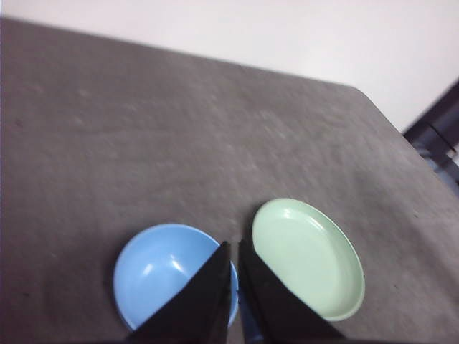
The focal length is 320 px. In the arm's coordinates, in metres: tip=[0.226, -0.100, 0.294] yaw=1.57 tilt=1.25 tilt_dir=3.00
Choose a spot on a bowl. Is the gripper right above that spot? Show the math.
Bowl: pixel (159, 274)
Going straight down, the gripper lands: below the picture
Offset right in the picture ~ 0.012 m
Offset up in the picture ~ 0.142 m
Picture right, in the arm's axes = (cos(yaw), sin(yaw)) = (cos(1.57), sin(1.57)) = (0.001, 1.000)
Picture up, in the arm's axes = (-sin(yaw), cos(yaw)) = (-1.000, 0.001)
Move = offset right * picture right + offset up * picture up = 0.012 * (0.001, 1.000) + 0.142 * (-1.000, 0.001) = (-0.142, 0.012) m
New position = tip + move = (0.226, -0.100) + (-0.142, 0.012) = (0.084, -0.088) m
Length of the move = sqrt((-0.142)**2 + 0.012**2) = 0.143 m
Lined up (within 0.02 m)? 0.143 >= 0.02, so no
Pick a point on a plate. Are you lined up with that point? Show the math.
Plate: pixel (305, 256)
Going straight down, the gripper lands: below the picture
Offset right in the picture ~ 0.232 m
Offset up in the picture ~ 0.229 m
Picture right, in the arm's axes = (cos(yaw), sin(yaw)) = (cos(1.57), sin(1.57)) = (0.001, 1.000)
Picture up, in the arm's axes = (-sin(yaw), cos(yaw)) = (-1.000, 0.001)
Move = offset right * picture right + offset up * picture up = 0.232 * (0.001, 1.000) + 0.229 * (-1.000, 0.001) = (-0.229, 0.232) m
New position = tip + move = (0.226, -0.100) + (-0.229, 0.232) = (-0.003, 0.132) m
Length of the move = sqrt((-0.229)**2 + 0.232**2) = 0.326 m
Lined up (within 0.02 m)? 0.326 >= 0.02, so no
